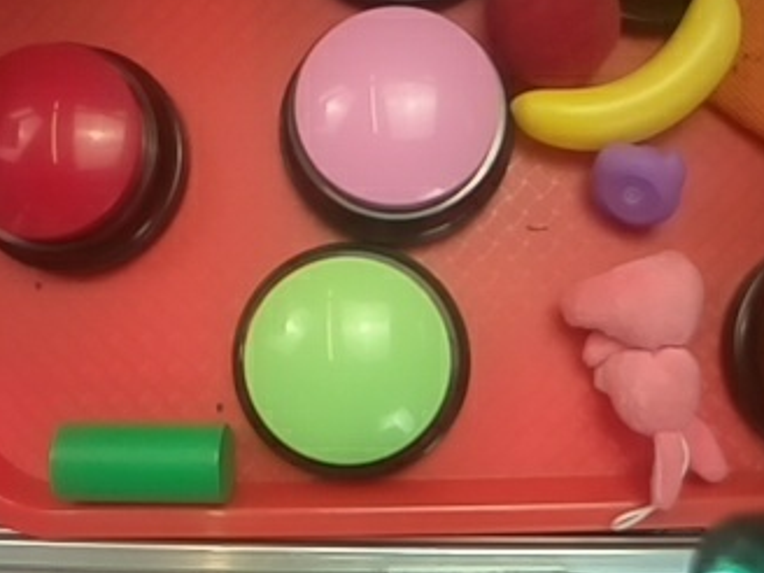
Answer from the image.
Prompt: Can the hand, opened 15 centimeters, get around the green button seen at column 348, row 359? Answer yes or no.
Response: yes

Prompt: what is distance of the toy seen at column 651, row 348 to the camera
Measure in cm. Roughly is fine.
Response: Depth: 26 centimeters.

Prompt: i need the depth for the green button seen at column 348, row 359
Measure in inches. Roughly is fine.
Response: The depth is 10 inches.

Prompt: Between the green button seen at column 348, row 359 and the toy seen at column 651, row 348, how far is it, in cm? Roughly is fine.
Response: Around 10 centimeters.

